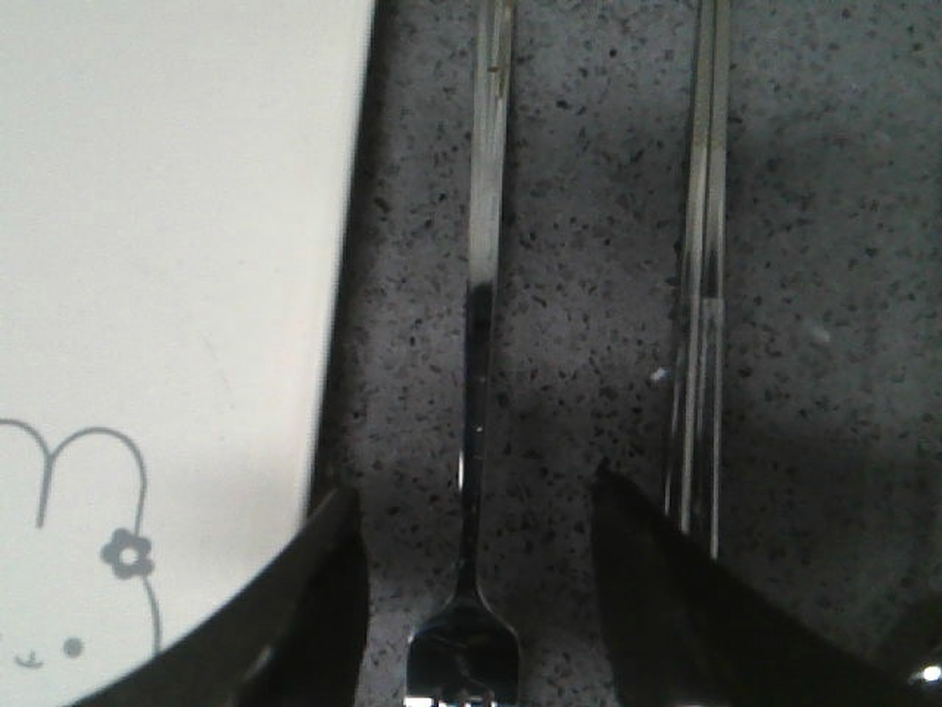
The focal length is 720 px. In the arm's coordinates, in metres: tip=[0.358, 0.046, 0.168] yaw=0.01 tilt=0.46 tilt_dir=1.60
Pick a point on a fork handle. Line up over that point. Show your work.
Fork handle: pixel (486, 273)
Going straight down, the gripper lands at: (485, 498)
Gap right in the picture ~ 0.002 m
Gap up in the picture ~ 0.052 m
Picture right, in the arm's axes = (cos(yaw), sin(yaw)) = (cos(0.01), sin(0.01)) = (1.000, 0.010)
Picture up, in the arm's axes = (-sin(yaw), cos(yaw)) = (-0.010, 1.000)
Move = gap right * picture right + gap up * picture up = 0.002 * (1.000, 0.010) + 0.052 * (-0.010, 1.000) = (0.001, 0.052) m
Target = tip + move = (0.358, 0.046) + (0.001, 0.052) = (0.359, 0.098) m
Length of the move = sqrt(0.001**2 + 0.052**2) = 0.052 m
Lined up before moving (within 0.02 m)? 0.052 >= 0.02, so no
